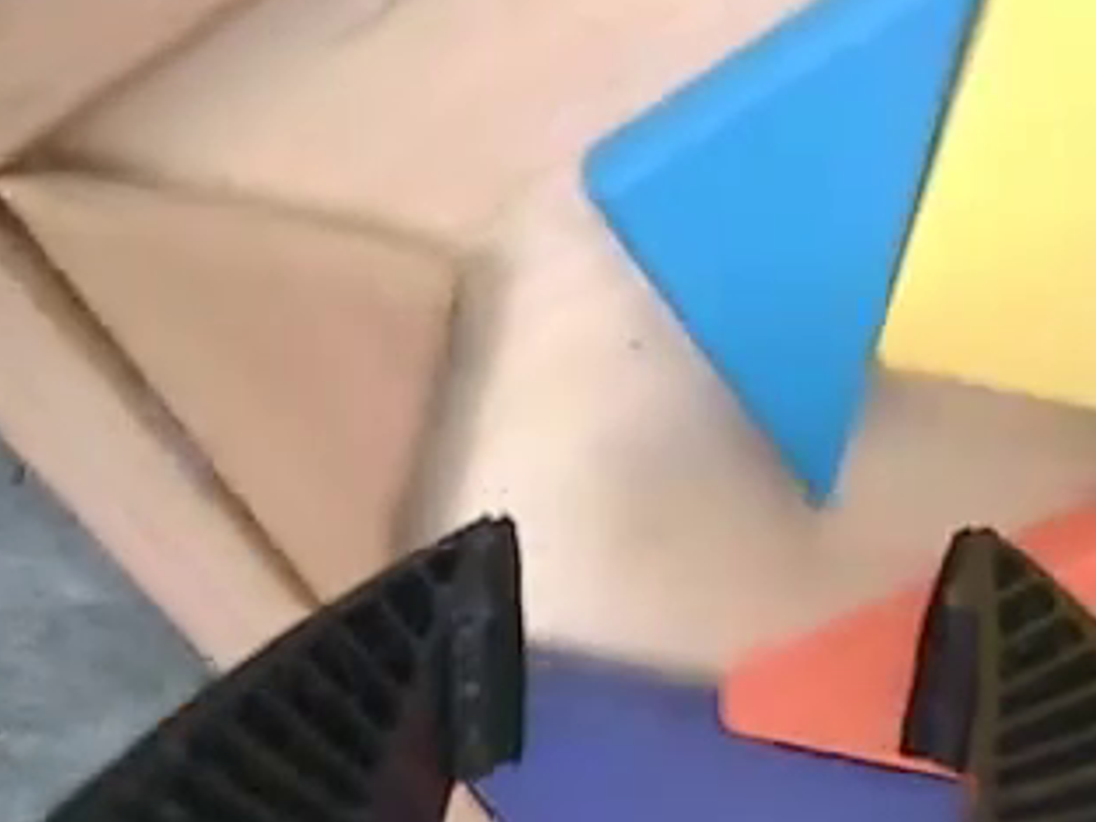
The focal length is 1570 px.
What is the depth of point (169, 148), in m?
0.121
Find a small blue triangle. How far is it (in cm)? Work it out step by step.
Location: (758, 194)
Opposite edges: (632, 126), (911, 207)
Size in pixels = √((911 - 632)² + (207 - 126)²) = 291 px
Actual size ≈ 2.2 cm
Depth = focal length × actual size / size in pixels = 1570 × 2.2 / 291 = 11.9 cm
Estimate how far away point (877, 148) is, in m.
0.118
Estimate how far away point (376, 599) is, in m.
0.111
